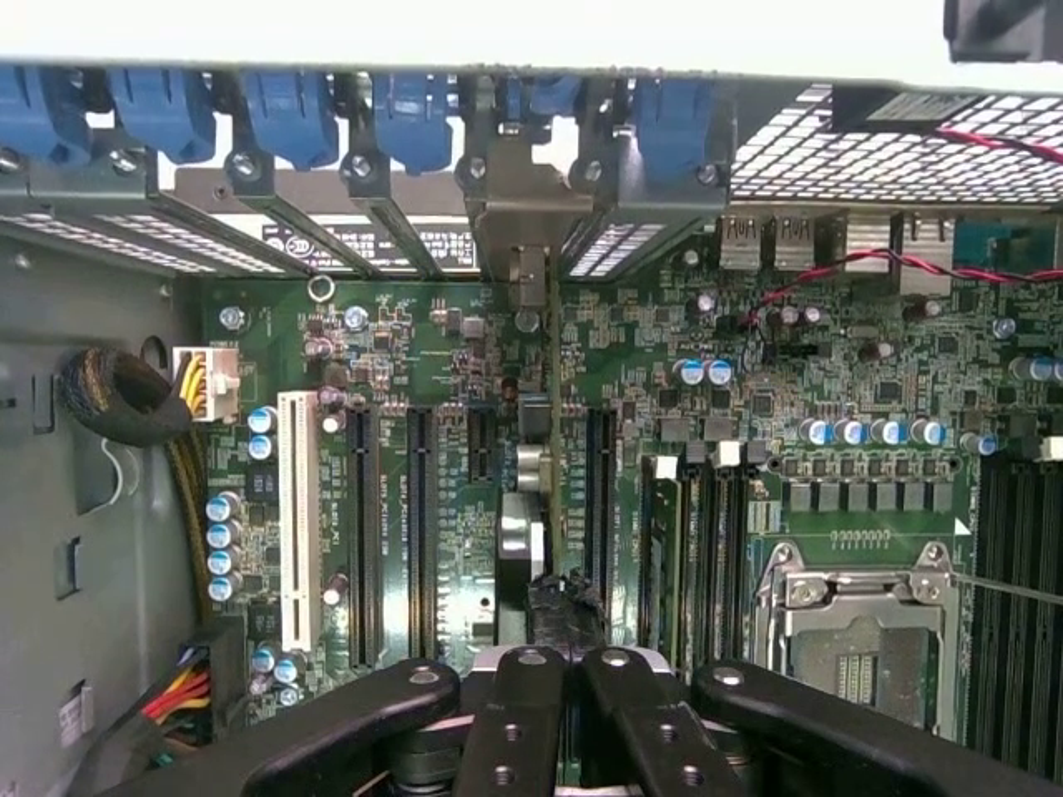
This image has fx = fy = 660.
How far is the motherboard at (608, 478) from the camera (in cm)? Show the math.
Real span ≈ 27.6 cm
Endpoints: (210, 467), (984, 489)
Span in pixels = √((984 - 210)² + (489 - 467)²) = 774 px
Depth = focal length · real span / span in pixels = 660 · 27.6 / 774 = 23.5 cm
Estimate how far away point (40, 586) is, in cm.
15.6
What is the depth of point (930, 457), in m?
0.234
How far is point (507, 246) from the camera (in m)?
0.157
